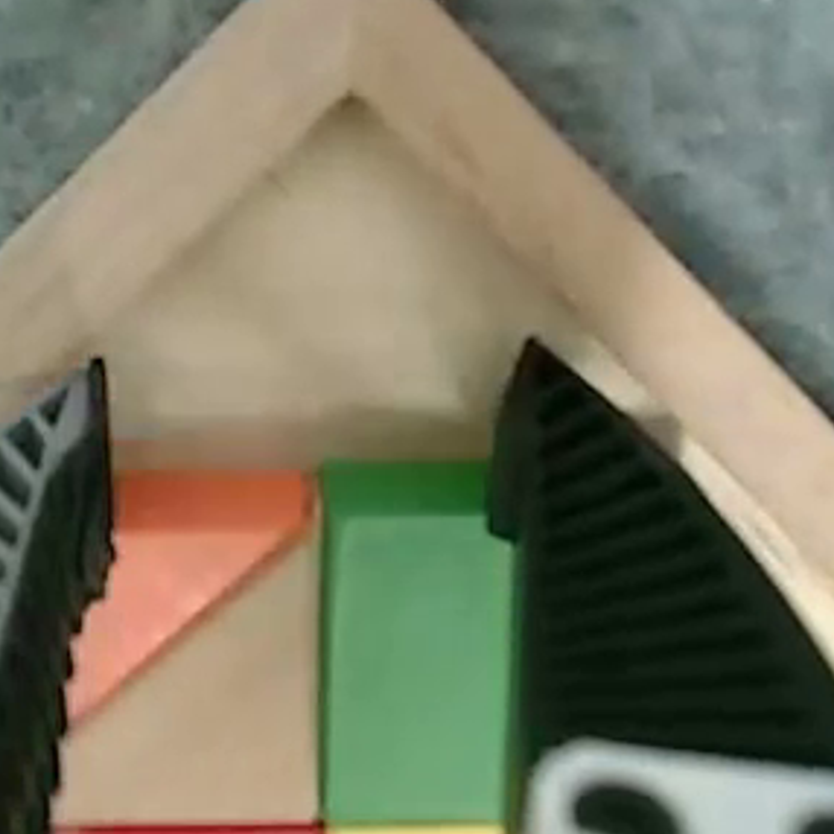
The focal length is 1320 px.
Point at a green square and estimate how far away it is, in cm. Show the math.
Position in the image: (418, 578)
Endpoints: (416, 465), (416, 820)
Apparent span = 820 - 465 = 355 px
Real span ≈ 3.4 cm
Distance from the camera = focal length × real span / apparent span = 1320 × 3.4 / 355 = 12.6 cm
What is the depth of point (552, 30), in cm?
11.5
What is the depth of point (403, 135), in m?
0.109
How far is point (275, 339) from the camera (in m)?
0.120
